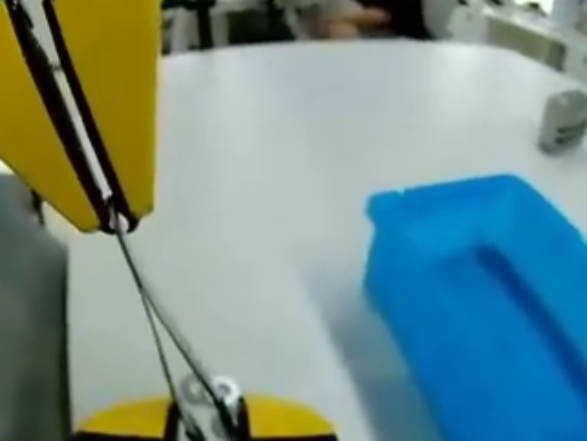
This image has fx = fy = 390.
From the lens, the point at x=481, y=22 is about 236cm away.
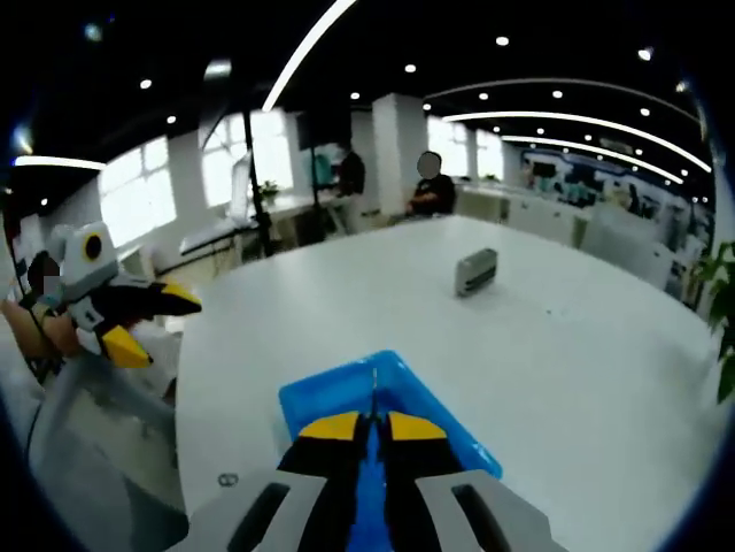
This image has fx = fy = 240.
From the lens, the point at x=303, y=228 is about 253cm away.
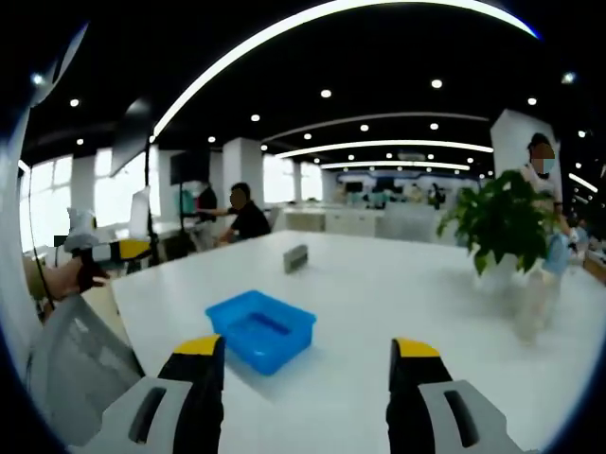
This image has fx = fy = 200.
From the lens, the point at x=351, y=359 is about 27cm away.
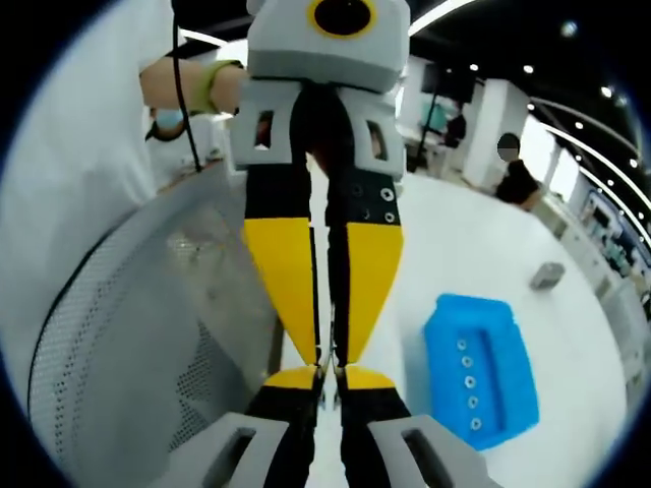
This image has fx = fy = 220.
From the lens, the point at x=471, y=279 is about 31cm away.
